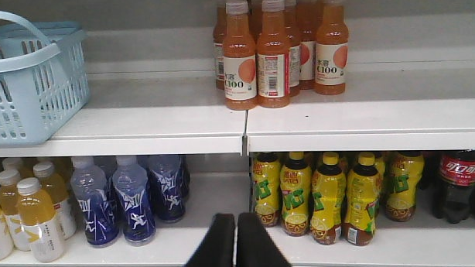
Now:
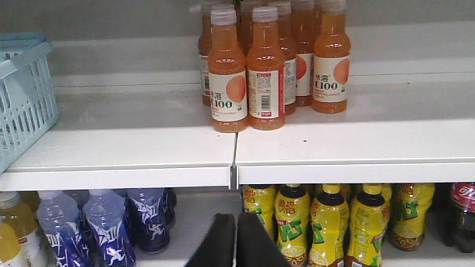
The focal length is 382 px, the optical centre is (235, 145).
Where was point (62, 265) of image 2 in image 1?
[91, 229]
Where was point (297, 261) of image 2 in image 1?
[299, 228]
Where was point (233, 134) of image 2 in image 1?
[243, 111]
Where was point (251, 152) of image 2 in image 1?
[259, 125]
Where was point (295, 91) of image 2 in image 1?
[299, 75]
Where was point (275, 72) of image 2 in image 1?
[282, 56]
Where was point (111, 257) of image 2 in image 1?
[134, 221]
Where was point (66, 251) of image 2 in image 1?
[95, 216]
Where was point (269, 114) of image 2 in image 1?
[276, 93]
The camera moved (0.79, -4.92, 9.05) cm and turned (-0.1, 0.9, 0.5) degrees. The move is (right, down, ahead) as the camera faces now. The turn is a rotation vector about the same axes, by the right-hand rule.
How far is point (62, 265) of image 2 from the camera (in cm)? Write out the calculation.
Match in image 1: (91, 229)
Lens distortion: small
Corrected for the turn = (91, 229) rotated by (0.1, -0.9, -0.5) degrees = (85, 230)
Shift in y = 230 − 265 = -35 px
Pixels from centre = 230 − 145 = 85 px
Depth = (focal length × move down − pixels from centre × move ahead) ÷ shift = (382 × (-4.92) − 85 × 9.05) ÷ (-35) = (-1879.44 − 769.25) ÷ (-35) = -2648.69 ÷ (-35) = 75.7 cm
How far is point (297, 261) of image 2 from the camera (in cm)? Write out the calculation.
Match in image 1: (299, 228)
Lens distortion: small
Corrected for the turn = (299, 228) rotated by (0.1, -0.9, -0.5) degrees = (294, 227)
Shift in y = 227 − 261 = -34 px
Pixels from centre = 227 − 145 = 82 px
Depth = (focal length × move down − pixels from centre × move ahead) ÷ shift = (382 × (-4.92) − 82 × 9.05) ÷ (-34) = (-1879.44 − 742.1) ÷ (-34) = -2621.54 ÷ (-34) = 77.1 cm
